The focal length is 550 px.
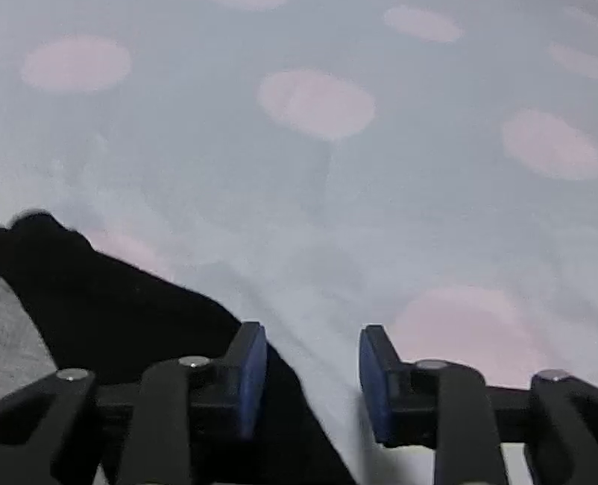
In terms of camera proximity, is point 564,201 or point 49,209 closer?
point 49,209

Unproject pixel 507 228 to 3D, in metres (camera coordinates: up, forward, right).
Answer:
(0.006, 0.248, 0.098)

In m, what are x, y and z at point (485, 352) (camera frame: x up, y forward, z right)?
(-0.042, 0.196, 0.069)

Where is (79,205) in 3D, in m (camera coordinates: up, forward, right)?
(0.014, 0.220, -0.092)

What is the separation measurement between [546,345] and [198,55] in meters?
0.26

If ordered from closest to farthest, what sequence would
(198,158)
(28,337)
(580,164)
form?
1. (28,337)
2. (198,158)
3. (580,164)

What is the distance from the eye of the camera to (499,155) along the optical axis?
29.1 cm

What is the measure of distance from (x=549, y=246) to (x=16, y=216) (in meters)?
0.24

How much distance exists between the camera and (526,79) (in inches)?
14.63

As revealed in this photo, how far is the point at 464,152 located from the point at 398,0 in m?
0.23

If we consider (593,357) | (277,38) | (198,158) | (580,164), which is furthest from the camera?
(277,38)

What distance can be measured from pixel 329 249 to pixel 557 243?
11.3 cm

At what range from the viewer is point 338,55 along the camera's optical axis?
0.35 metres

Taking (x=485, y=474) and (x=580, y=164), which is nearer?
(x=485, y=474)

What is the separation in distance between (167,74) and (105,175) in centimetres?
9.7

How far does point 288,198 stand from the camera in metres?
0.24

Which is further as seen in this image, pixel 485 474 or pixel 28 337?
pixel 28 337

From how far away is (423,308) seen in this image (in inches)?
8.18

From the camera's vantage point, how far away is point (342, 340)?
193 millimetres

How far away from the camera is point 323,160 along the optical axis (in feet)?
0.87

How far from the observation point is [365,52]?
361 millimetres

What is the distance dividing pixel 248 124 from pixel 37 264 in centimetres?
13.6

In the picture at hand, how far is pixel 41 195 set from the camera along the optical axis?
221mm
